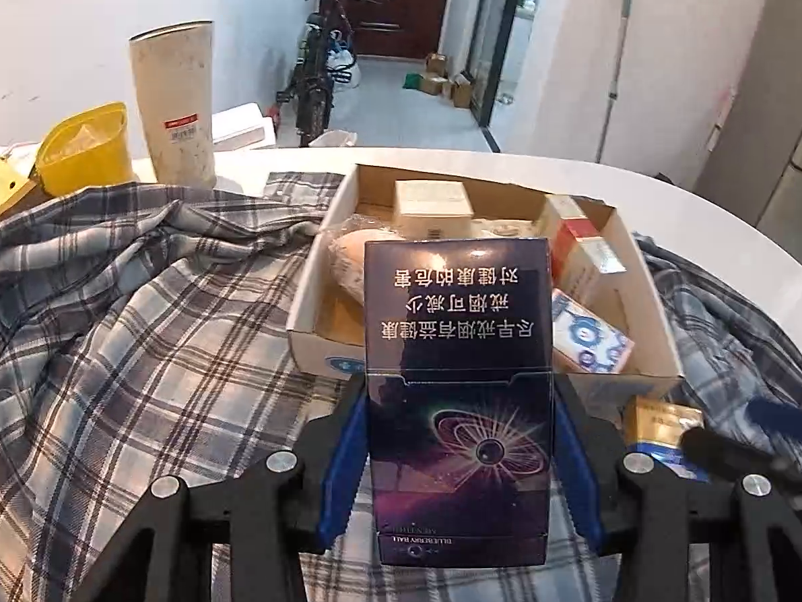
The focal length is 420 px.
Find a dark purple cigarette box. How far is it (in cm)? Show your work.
Pixel: (457, 334)
Edge pixels: (369, 405), (552, 401)
Size in pixels = sqrt((552 - 369)**2 + (405 - 401)**2) = 183 px
Actual size ~ 4.7 cm
Depth = focal length * actual size / size in pixels = 420 * 4.7 / 183 = 10.8 cm
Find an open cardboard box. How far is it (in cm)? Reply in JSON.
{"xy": [309, 307], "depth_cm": 23.5}
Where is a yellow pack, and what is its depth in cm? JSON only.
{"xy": [662, 421], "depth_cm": 22.1}
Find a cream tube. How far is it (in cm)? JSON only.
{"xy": [174, 104], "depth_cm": 27.4}
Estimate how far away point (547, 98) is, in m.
1.441
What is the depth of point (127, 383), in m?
0.188
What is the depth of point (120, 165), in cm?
27.9
